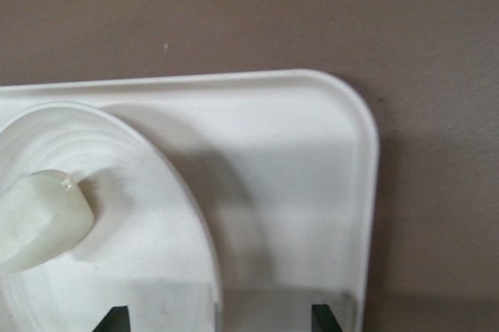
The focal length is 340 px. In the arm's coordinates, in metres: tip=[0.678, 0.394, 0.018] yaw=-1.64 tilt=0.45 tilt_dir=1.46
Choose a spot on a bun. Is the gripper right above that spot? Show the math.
Bun: at (30, 220)
Spot straight below the gripper: (232, 303)
Error right in the image ≈ -0.090 m
Error up in the image ≈ 0.045 m
Image right, in the arm's axes = (cos(yaw), sin(yaw)) = (cos(-1.64), sin(-1.64)) = (-0.069, -0.998)
Image up, in the arm's axes = (-sin(yaw), cos(yaw)) = (0.998, -0.069)
Move = error right × image right + error up × image up = -0.090 × (-0.069, -0.998) + 0.045 × (0.998, -0.069) = (0.051, 0.087) m
New position = tip + move = (0.678, 0.394) + (0.051, 0.087) = (0.729, 0.481) m
Distance to move = √(0.051² + 0.087²) = 0.101 m
Lined up (within 0.02 m)? 0.101 ≥ 0.02, so no
